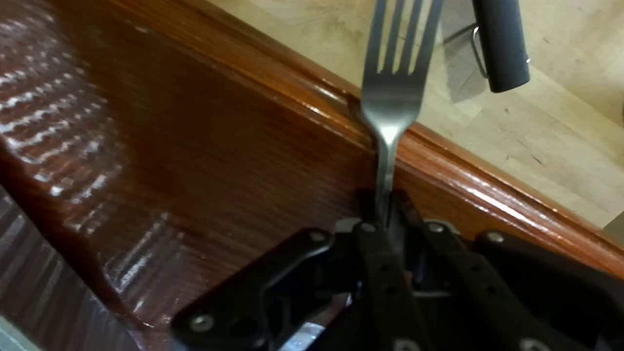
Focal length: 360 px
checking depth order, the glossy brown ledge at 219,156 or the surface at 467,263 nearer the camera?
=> The surface at 467,263
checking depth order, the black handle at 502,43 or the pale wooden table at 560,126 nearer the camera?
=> The black handle
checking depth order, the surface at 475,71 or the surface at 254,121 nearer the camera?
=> The surface at 254,121
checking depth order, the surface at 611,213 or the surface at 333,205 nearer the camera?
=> The surface at 333,205
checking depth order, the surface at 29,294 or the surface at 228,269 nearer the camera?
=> The surface at 29,294
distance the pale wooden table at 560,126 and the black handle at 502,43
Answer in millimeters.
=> ~123 millimetres
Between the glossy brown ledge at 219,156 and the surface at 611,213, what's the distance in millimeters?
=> ~414 millimetres
